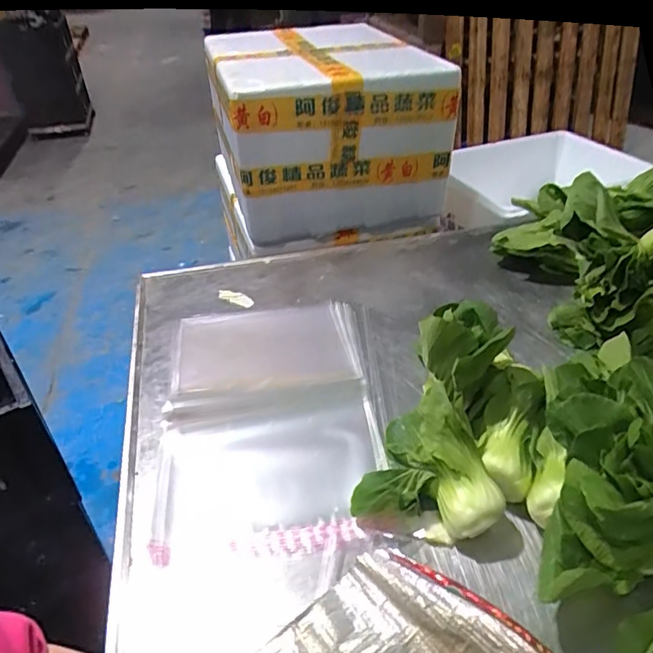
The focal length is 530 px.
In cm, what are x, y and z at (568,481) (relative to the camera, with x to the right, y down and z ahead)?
(19.7, 12.7, 42.9)

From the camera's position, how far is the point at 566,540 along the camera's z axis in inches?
17.01

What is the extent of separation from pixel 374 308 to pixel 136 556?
47.7 centimetres

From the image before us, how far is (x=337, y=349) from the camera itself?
0.720 metres

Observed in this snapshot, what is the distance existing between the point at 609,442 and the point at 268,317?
19.38 inches

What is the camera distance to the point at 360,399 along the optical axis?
0.643 meters

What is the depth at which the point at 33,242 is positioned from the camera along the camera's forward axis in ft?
7.802

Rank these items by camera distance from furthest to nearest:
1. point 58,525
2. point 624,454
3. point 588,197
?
point 58,525
point 588,197
point 624,454

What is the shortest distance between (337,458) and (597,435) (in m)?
0.265

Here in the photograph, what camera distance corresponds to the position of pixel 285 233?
3.557 ft

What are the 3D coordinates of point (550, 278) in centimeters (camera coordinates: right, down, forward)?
(38.1, -8.2, 89.6)

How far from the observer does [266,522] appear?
1.737ft

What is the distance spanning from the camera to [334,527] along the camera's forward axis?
0.522 metres

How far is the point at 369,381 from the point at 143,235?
2141 millimetres

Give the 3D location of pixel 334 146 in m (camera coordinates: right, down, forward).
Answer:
(0.014, -0.334, 0.979)

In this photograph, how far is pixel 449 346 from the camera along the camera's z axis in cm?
57.8

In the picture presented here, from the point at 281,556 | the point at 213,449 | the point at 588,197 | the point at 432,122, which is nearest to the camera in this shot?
the point at 281,556

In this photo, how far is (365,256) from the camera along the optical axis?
3.019 feet

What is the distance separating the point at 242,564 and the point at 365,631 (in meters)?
0.131

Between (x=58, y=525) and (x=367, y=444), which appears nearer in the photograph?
(x=367, y=444)

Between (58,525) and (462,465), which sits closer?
(462,465)

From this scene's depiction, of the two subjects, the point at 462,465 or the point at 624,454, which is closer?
the point at 624,454

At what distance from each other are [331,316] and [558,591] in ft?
1.547
